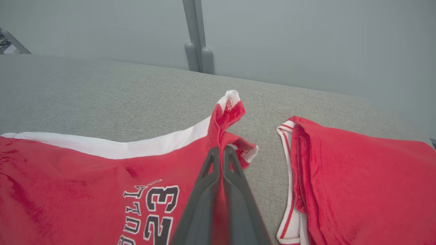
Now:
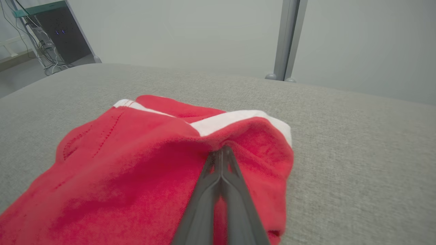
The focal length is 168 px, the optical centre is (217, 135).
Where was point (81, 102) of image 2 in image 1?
out of view
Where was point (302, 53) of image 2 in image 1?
[211, 22]
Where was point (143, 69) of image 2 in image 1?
[35, 67]
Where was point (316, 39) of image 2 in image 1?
[220, 9]
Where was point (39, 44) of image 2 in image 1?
out of view
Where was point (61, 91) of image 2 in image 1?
out of view
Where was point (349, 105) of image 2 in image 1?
[196, 104]
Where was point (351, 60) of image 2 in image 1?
[254, 30]
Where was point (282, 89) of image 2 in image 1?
[152, 88]
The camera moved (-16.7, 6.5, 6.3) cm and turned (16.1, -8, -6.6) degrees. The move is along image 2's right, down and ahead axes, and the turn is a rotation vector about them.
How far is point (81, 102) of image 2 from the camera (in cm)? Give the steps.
Match in image 1: out of view, so can't triangulate
Depth ≈ 26.2 cm
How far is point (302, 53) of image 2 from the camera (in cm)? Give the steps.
Match in image 1: (211, 22)
Lens distortion: small
With the camera's turn undone = (211, 22) rotated by (-16.1, 8, 6.6) degrees = (243, 82)
Disparity in x = 243 - 302 = -59 px
Pixels from centre = 243 - 217 = 26 px
Depth = (focal length · move right - pixels from centre · move ahead) / disparity = (168 · (-16.7) - 26 · 6.3) / (-59) = (-2805.6 - 163.8) / (-59) = -2969.4 / (-59) = 50.3 cm
